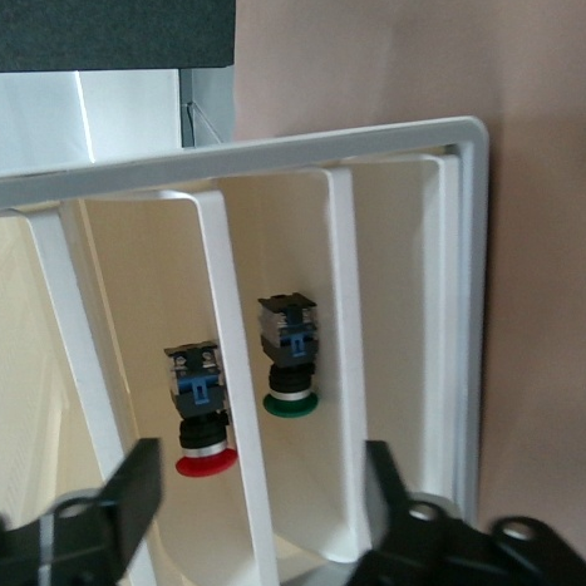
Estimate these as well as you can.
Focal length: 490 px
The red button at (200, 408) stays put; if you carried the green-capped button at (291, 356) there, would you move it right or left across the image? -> left
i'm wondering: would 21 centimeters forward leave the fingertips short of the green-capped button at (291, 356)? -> no
